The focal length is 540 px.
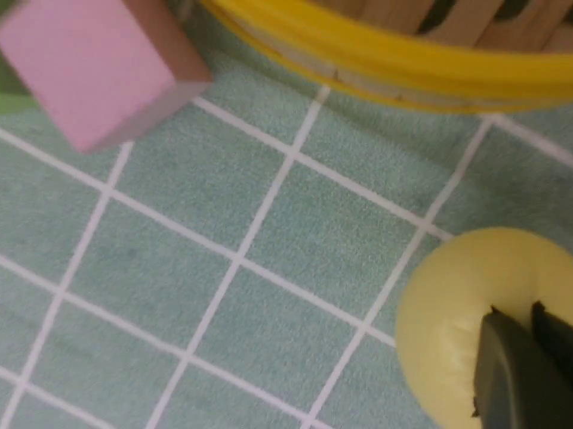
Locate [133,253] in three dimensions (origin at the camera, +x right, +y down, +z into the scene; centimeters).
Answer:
(-5.1, 1.3, 18.3)

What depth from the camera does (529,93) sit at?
102 mm

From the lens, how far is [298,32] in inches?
4.03

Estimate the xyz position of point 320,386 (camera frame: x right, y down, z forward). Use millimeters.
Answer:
(12, 59, 185)

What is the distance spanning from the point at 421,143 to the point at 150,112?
0.264 ft

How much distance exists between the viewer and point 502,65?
0.10 meters

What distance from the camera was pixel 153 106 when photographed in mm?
143

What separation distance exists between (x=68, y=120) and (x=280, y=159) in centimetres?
6.3

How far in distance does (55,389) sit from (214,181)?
0.10m

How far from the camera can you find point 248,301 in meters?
0.18

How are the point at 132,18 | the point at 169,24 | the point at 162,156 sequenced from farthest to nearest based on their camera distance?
1. the point at 162,156
2. the point at 169,24
3. the point at 132,18

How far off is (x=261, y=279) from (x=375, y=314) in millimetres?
40

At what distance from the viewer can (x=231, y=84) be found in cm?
16.9

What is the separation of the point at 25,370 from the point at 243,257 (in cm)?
9.1

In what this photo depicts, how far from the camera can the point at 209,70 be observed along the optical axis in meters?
0.17

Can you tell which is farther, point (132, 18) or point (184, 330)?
point (184, 330)

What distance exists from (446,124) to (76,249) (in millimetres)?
127

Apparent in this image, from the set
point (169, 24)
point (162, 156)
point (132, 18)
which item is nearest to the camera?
point (132, 18)

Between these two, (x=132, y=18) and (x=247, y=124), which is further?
(x=247, y=124)

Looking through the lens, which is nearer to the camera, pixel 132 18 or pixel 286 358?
pixel 132 18

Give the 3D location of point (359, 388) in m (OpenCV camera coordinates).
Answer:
(0.025, 0.060, 0.184)

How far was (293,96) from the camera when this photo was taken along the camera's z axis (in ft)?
0.55

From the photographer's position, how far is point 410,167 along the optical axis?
16.8 cm
